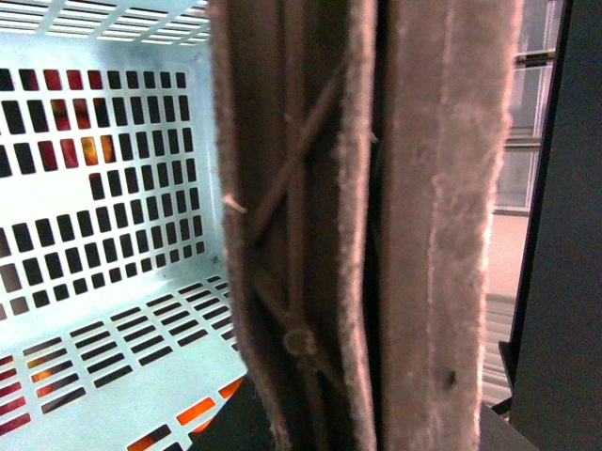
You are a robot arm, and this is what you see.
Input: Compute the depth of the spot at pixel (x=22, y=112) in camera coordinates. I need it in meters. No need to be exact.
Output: 0.26m
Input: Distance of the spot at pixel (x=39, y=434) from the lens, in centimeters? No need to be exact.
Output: 23cm
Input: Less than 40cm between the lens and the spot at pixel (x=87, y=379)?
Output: yep
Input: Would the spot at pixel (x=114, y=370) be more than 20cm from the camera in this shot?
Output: yep
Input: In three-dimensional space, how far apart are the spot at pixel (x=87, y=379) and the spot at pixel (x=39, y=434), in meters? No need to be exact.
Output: 0.04m
